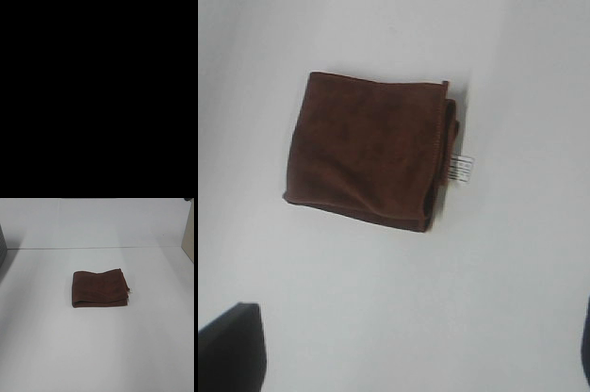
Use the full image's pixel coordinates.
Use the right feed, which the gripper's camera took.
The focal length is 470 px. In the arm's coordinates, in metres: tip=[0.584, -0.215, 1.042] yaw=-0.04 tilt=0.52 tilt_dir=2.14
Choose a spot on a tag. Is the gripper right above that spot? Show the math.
Tag: pixel (462, 169)
Where the gripper would land: (516, 264)
Offset right in the image ≈ -0.049 m
Offset up in the image ≈ 0.086 m
Image right, in the arm's axes = (cos(yaw), sin(yaw)) = (cos(-0.04), sin(-0.04)) = (0.999, -0.040)
Image up, in the arm's axes = (-sin(yaw), cos(yaw)) = (0.040, 0.999)
Move = offset right * image right + offset up * image up = -0.049 * (0.999, -0.040) + 0.086 * (0.040, 0.999) = (-0.046, 0.088) m
New position = tip + move = (0.584, -0.215) + (-0.046, 0.088) = (0.538, -0.127) m
Length of the move = sqrt((-0.046)^2 + 0.088^2) = 0.099 m
Lined up (within 0.02 m)? 0.099 >= 0.02, so no
